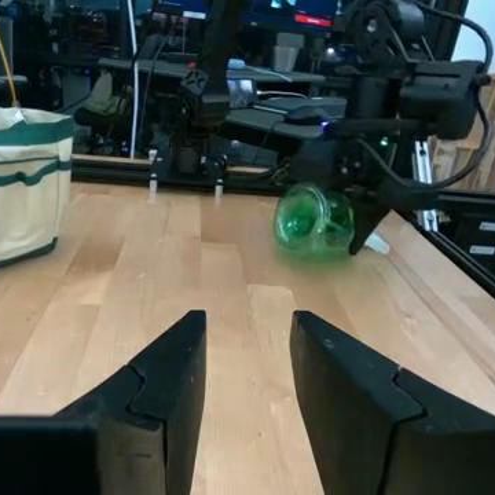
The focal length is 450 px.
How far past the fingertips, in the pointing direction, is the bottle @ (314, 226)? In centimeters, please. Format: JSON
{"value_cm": 41.6}
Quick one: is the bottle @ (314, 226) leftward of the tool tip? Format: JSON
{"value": false}
